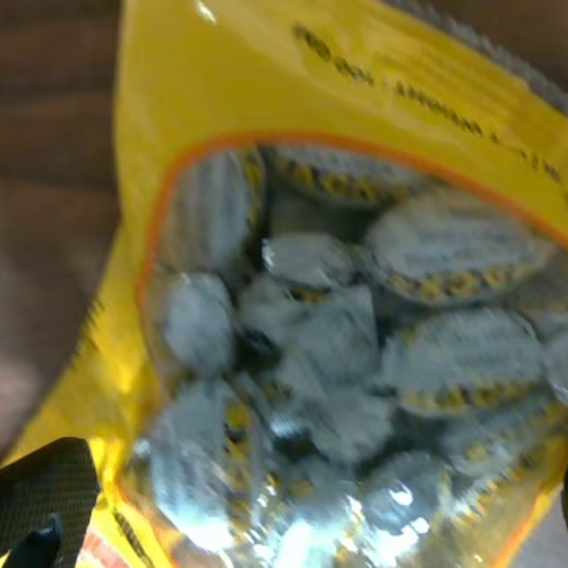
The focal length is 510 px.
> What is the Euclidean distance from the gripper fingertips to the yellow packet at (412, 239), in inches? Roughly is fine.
2 inches
